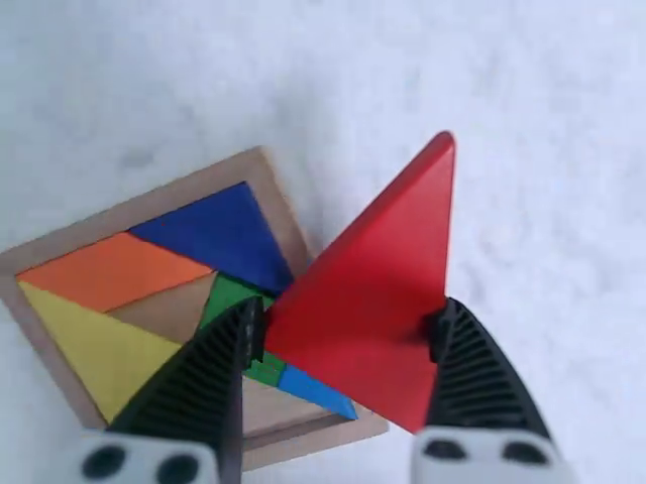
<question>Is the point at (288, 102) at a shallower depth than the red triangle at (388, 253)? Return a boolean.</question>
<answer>False</answer>
